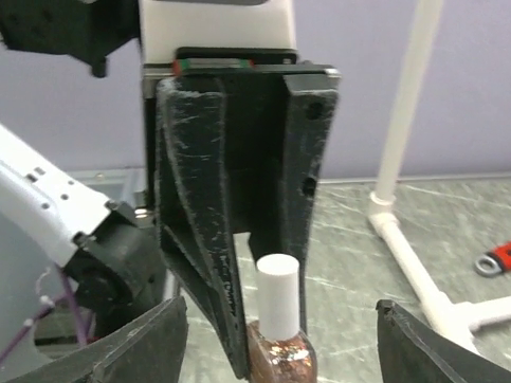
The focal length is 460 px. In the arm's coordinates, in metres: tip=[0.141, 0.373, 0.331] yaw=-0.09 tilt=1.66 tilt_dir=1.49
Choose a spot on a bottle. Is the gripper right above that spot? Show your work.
Bottle: at (284, 370)
Going straight down, the gripper lands at: (276, 363)
Offset right in the image ≈ 0.003 m
Offset up in the image ≈ -0.001 m
Image right, in the arm's axes = (cos(yaw), sin(yaw)) = (cos(-0.09), sin(-0.09)) = (0.996, -0.090)
Image up, in the arm's axes = (-sin(yaw), cos(yaw)) = (0.090, 0.996)
Move = offset right · image right + offset up · image up = 0.003 · (0.996, -0.090) + (-0.001) · (0.090, 0.996) = (0.003, -0.001) m
New position = tip + move = (0.141, 0.373) + (0.003, -0.001) = (0.144, 0.372) m
Length of the move = √(0.003² + (-0.001)²) = 0.003 m
Lined up (within 0.02 m)? 0.003 < 0.02, so yes
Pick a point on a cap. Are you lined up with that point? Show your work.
Cap: at (277, 286)
Going straight down, the gripper lands at: (276, 363)
Offset right in the image ≈ 0.000 m
Offset up in the image ≈ 0.015 m
Image right, in the arm's axes = (cos(yaw), sin(yaw)) = (cos(-0.09), sin(-0.09)) = (0.996, -0.090)
Image up, in the arm's axes = (-sin(yaw), cos(yaw)) = (0.090, 0.996)
Move = offset right · image right + offset up · image up = 0.000 · (0.996, -0.090) + 0.015 · (0.090, 0.996) = (0.001, 0.015) m
New position = tip + move = (0.141, 0.373) + (0.001, 0.015) = (0.142, 0.388) m
Length of the move = √(0.001² + 0.015²) = 0.015 m
Lined up (within 0.02 m)? 0.015 < 0.02, so yes
